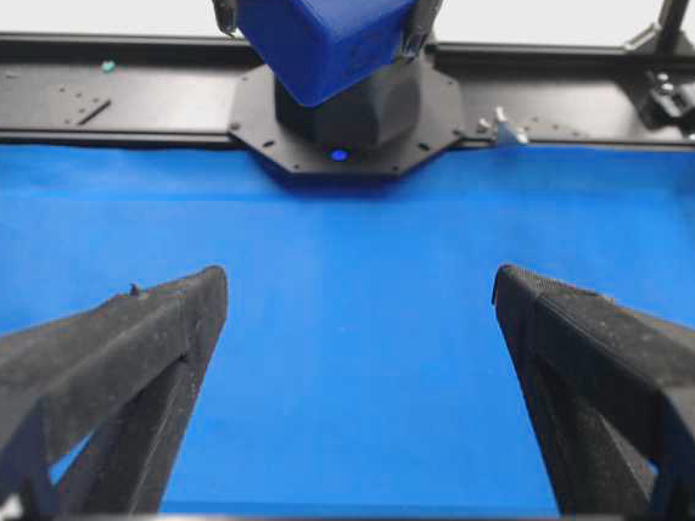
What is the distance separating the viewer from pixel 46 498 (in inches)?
3.75

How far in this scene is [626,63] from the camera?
0.77 meters

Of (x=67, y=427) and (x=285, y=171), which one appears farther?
(x=285, y=171)

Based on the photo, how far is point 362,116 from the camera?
60.2cm

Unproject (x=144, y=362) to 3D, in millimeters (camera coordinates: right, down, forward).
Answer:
(-32, 16, 124)

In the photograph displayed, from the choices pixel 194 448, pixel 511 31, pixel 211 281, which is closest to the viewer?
pixel 211 281

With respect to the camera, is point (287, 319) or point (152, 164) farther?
point (152, 164)

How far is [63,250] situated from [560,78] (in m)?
0.49

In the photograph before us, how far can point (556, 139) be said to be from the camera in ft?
2.17

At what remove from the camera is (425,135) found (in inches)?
24.90

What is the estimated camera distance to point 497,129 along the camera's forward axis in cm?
63.7

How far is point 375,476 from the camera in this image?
1.426 feet

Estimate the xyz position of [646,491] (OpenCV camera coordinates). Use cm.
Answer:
(4.7, 3.6, 12.0)

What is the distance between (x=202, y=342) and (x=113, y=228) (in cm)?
45.1

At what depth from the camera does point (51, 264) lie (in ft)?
1.81

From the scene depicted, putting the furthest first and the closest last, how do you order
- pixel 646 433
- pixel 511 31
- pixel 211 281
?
pixel 511 31 > pixel 211 281 > pixel 646 433

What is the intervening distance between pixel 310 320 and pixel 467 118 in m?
0.28

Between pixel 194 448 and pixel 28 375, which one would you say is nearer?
pixel 28 375

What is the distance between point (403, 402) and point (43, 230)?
0.30 m

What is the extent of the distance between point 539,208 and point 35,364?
1.778 ft

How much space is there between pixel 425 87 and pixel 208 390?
351mm

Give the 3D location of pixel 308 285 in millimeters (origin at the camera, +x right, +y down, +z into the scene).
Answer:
(-27, 17, 542)

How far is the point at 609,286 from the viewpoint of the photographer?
1.798 ft
